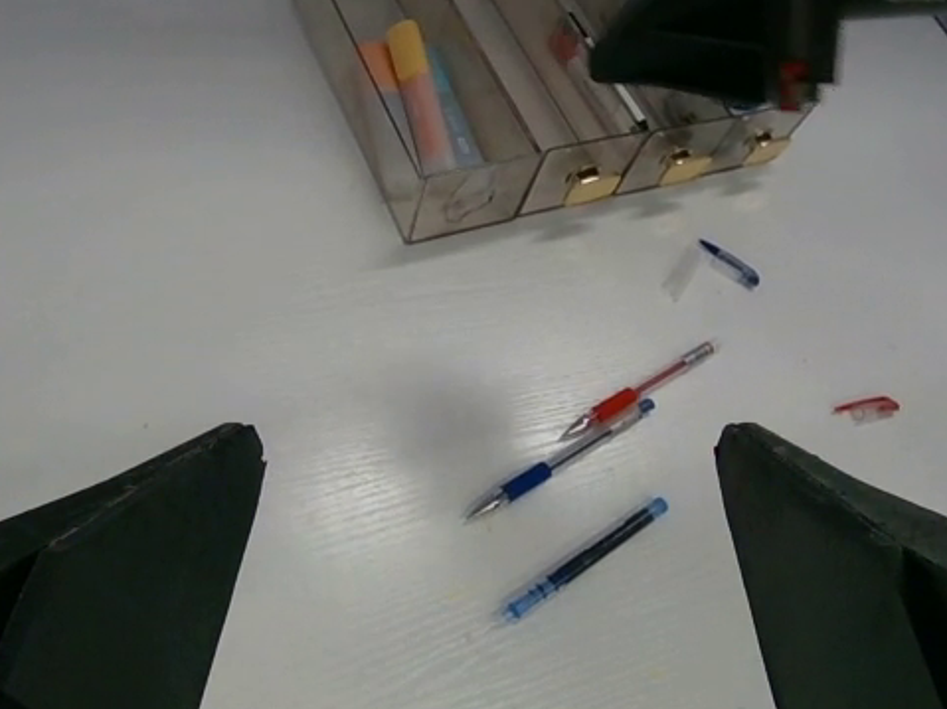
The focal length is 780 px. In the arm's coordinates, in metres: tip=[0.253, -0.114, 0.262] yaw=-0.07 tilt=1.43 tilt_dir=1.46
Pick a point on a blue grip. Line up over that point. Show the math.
Blue grip: at (536, 472)
Spot straight below the gripper: (356, 659)
Error right in the picture: about 0.087 m
Error up in the picture: about 0.099 m
Picture right, in the arm's axes = (cos(yaw), sin(yaw)) = (cos(-0.07), sin(-0.07)) = (0.998, -0.070)
Picture up, in the arm's axes = (-sin(yaw), cos(yaw)) = (0.070, 0.998)
Move = error right * picture right + error up * picture up = 0.087 * (0.998, -0.070) + 0.099 * (0.070, 0.998) = (0.094, 0.093) m
Target = tip + move = (0.253, -0.114) + (0.094, 0.093) = (0.347, -0.021) m
Distance to move = sqrt(0.094^2 + 0.093^2) = 0.132 m
Lined up before the move (within 0.02 m)? 0.132 >= 0.02, so no
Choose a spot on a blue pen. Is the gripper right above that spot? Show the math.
Blue pen: at (562, 575)
Spot straight below the gripper: (356, 659)
Error right in the picture: about 0.102 m
Error up in the picture: about 0.045 m
Picture right, in the arm's axes = (cos(yaw), sin(yaw)) = (cos(-0.07), sin(-0.07)) = (0.998, -0.070)
Picture up, in the arm's axes = (-sin(yaw), cos(yaw)) = (0.070, 0.998)
Move = error right * picture right + error up * picture up = 0.102 * (0.998, -0.070) + 0.045 * (0.070, 0.998) = (0.105, 0.038) m
Target = tip + move = (0.253, -0.114) + (0.105, 0.038) = (0.358, -0.076) m
Distance to move = sqrt(0.105^2 + 0.038^2) = 0.112 m
Lined up (within 0.02 m)? 0.112 >= 0.02, so no
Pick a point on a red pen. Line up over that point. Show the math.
Red pen: at (623, 401)
Spot straight below the gripper: (356, 659)
Error right in the picture: about 0.143 m
Error up in the picture: about 0.151 m
Picture right, in the arm's axes = (cos(yaw), sin(yaw)) = (cos(-0.07), sin(-0.07)) = (0.998, -0.070)
Picture up, in the arm's axes = (-sin(yaw), cos(yaw)) = (0.070, 0.998)
Move = error right * picture right + error up * picture up = 0.143 * (0.998, -0.070) + 0.151 * (0.070, 0.998) = (0.153, 0.141) m
Target = tip + move = (0.253, -0.114) + (0.153, 0.141) = (0.406, 0.027) m
Distance to move = sqrt(0.153^2 + 0.141^2) = 0.208 m
Lined up before the move (within 0.02 m)? 0.208 >= 0.02, so no
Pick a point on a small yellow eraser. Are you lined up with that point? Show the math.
Small yellow eraser: at (404, 38)
Spot straight below the gripper: (356, 659)
Error right in the picture: about -0.013 m (measured parallel to the ground, though from here the point appears right of the landing spot)
Error up in the picture: about 0.380 m
Picture right, in the arm's axes = (cos(yaw), sin(yaw)) = (cos(-0.07), sin(-0.07)) = (0.998, -0.070)
Picture up, in the arm's axes = (-sin(yaw), cos(yaw)) = (0.070, 0.998)
Move = error right * picture right + error up * picture up = -0.013 * (0.998, -0.070) + 0.380 * (0.070, 0.998) = (0.014, 0.380) m
Target = tip + move = (0.253, -0.114) + (0.014, 0.380) = (0.267, 0.266) m
Distance to move = sqrt(0.014^2 + 0.380^2) = 0.380 m
Lined up (within 0.02 m)? 0.380 >= 0.02, so no
